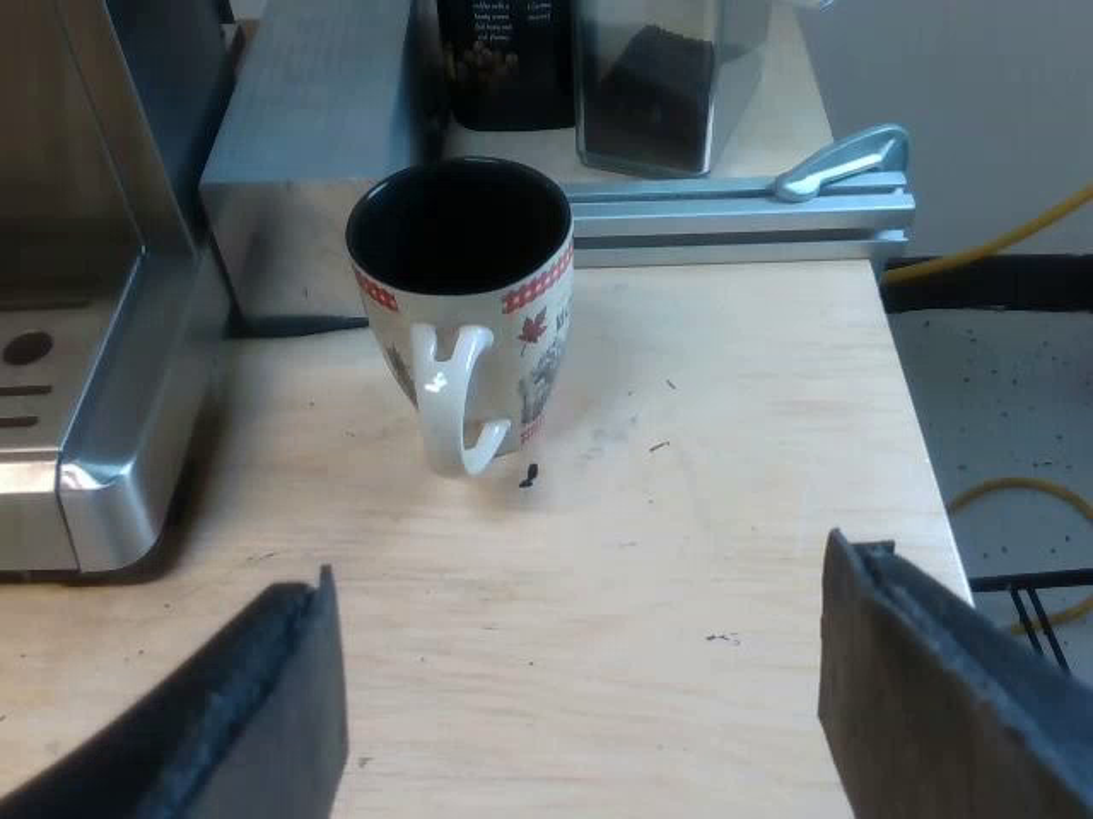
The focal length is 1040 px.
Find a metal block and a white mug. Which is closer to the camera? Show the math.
Metal block: at (318, 120), depth ≈ 45.8 cm
White mug: at (463, 299), depth ≈ 34.5 cm
Comparison: 34.5 < 45.8
Answer: white mug
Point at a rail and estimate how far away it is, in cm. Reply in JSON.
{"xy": [736, 205], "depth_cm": 50.0}
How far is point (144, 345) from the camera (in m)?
0.409
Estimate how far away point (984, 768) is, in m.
0.082
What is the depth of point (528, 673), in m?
0.369
